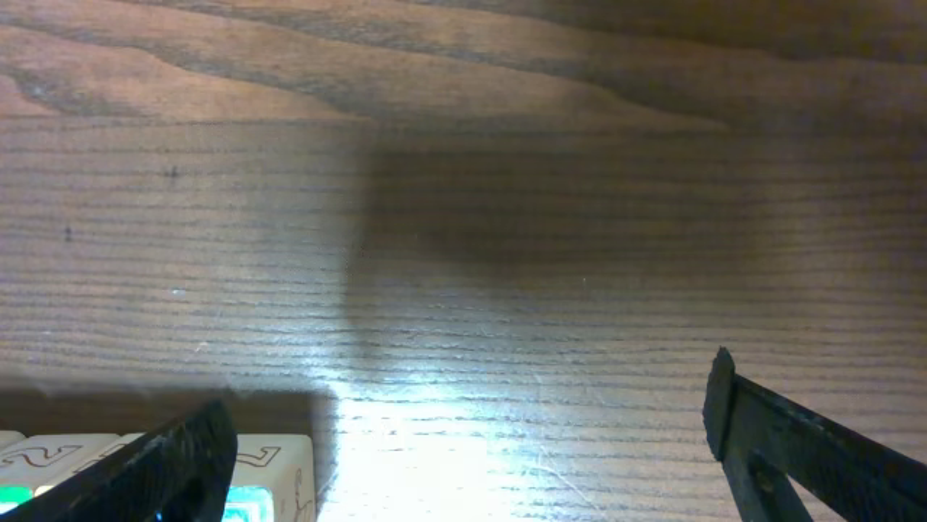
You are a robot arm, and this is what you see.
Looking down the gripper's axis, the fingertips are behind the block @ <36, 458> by 2.1 cm.
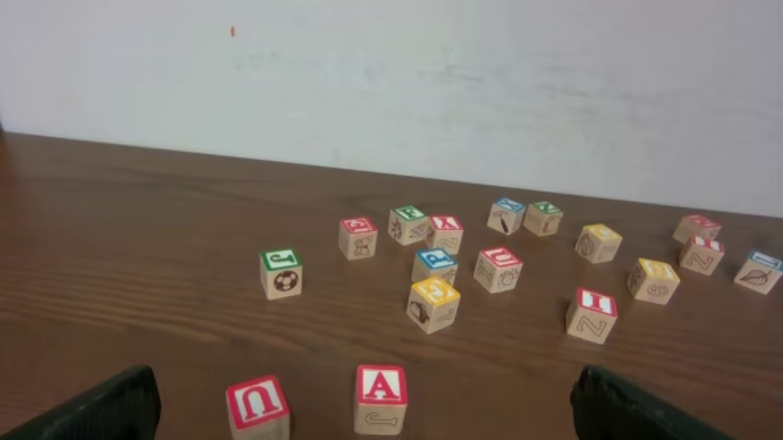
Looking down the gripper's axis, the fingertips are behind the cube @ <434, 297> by 21.6 cm.
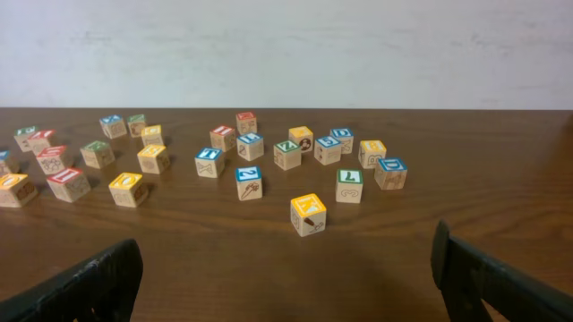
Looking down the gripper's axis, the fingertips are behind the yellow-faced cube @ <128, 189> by 22.1 cm.
